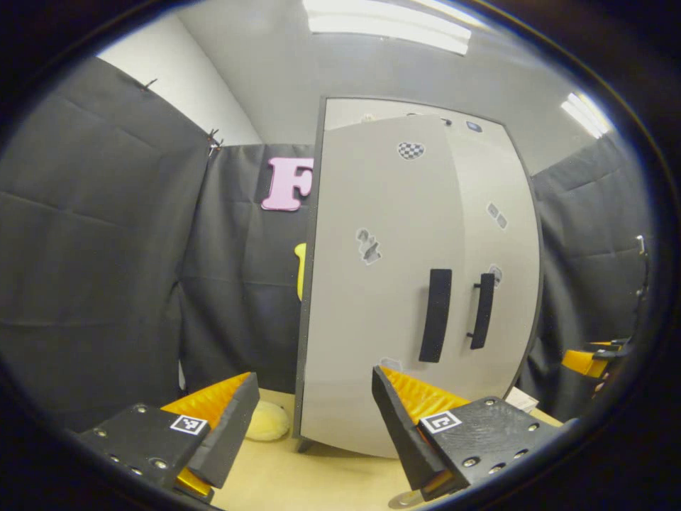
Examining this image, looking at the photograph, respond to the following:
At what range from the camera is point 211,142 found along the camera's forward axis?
1.034 meters

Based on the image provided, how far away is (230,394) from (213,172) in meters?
1.260

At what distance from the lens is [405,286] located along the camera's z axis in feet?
1.280

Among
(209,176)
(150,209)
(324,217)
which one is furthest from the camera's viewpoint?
(209,176)

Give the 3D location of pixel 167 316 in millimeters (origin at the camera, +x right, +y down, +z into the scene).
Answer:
(-723, 297, 726)

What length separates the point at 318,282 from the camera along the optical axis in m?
0.426

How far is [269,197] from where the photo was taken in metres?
1.034

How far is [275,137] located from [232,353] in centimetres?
297.2

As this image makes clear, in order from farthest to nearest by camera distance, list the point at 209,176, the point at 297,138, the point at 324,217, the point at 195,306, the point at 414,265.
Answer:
the point at 297,138, the point at 209,176, the point at 195,306, the point at 324,217, the point at 414,265

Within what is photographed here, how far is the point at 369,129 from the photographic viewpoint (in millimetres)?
450

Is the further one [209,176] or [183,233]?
[209,176]

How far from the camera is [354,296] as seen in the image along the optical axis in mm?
408

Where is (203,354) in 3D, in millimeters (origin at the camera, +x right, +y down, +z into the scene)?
(-599, 514, 796)

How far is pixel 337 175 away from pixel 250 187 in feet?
2.488

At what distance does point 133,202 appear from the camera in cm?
57.3

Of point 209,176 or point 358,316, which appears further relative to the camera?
point 209,176

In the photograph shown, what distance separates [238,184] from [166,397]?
125.2 cm

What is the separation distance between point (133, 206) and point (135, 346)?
62.7 centimetres

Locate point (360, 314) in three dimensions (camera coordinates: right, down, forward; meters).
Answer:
(0.039, 0.122, 0.402)

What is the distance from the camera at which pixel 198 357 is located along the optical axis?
78.6 centimetres

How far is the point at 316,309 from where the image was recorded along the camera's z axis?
16.52 inches

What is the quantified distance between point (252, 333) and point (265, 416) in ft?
1.433

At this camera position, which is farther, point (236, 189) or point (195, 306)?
point (236, 189)
